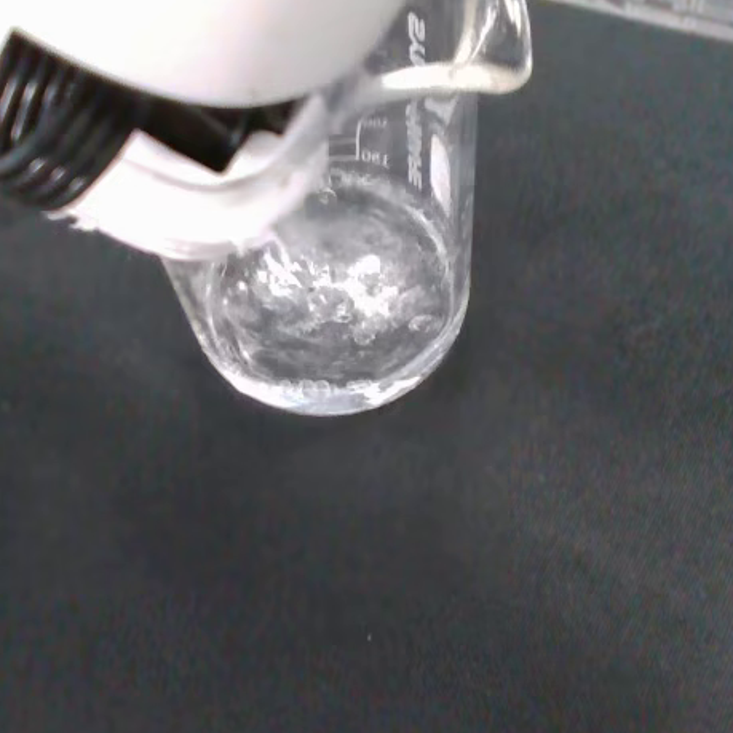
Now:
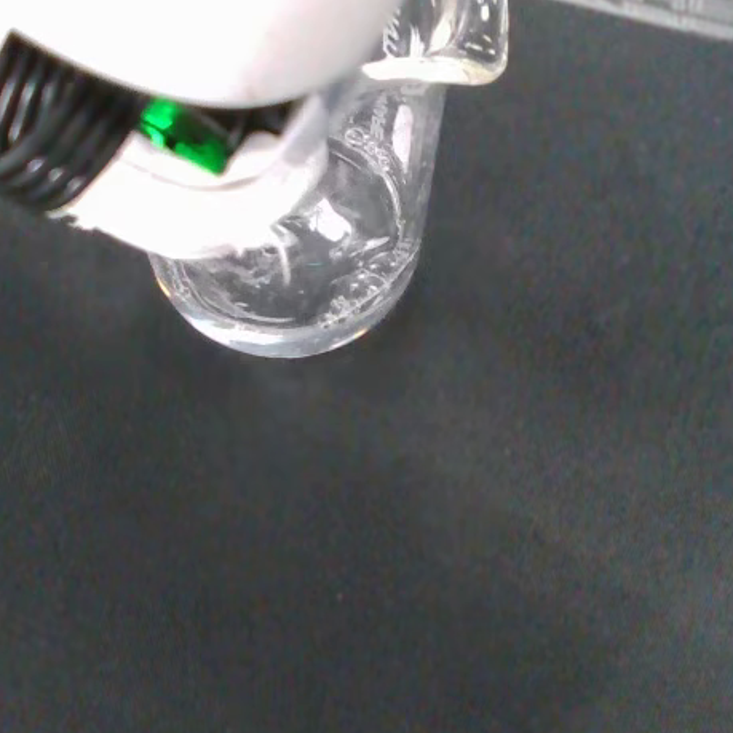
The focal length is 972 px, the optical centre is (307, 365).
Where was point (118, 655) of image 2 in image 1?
[139, 712]
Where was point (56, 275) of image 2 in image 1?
[73, 333]
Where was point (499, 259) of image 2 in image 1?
[519, 284]
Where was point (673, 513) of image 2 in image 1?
[726, 531]
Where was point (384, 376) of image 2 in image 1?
[406, 408]
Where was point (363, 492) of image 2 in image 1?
[390, 528]
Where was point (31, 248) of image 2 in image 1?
[48, 309]
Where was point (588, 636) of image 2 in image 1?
[643, 669]
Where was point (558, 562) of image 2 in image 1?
[604, 591]
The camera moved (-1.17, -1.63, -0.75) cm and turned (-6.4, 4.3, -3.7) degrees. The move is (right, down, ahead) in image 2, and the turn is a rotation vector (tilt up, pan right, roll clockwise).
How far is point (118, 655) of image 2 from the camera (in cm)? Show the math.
Match in image 1: (139, 712)
Lens distortion: small
Corrected for the turn = (139, 712) rotated by (6.4, -4.3, 3.7) degrees = (51, 585)
Disparity in y = 585 - 655 = -70 px
Pixels from centre = 585 - 365 = 220 px
Depth = (focal length × move down - pixels from centre × move ahead) / disparity = (972 × (-1.63) - 220 × (-0.75)) / (-70) = (-1584.36 - (-165)) / (-70) = -1419.36 / (-70) = 20.3 cm
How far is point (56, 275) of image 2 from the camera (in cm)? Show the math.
Match in image 1: (73, 333)
Lens distortion: small
Corrected for the turn = (73, 333) rotated by (6.4, -4.3, 3.7) degrees = (-3, 204)
Disparity in y = 204 - 275 = -71 px
Pixels from centre = 204 - 365 = -161 px
Depth = (focal length × move down - pixels from centre × move ahead) / disparity = (972 × (-1.63) - (-161) × (-0.75)) / (-71) = (-1584.36 - 120.75) / (-71) = -1705.11 / (-71) = 24.0 cm
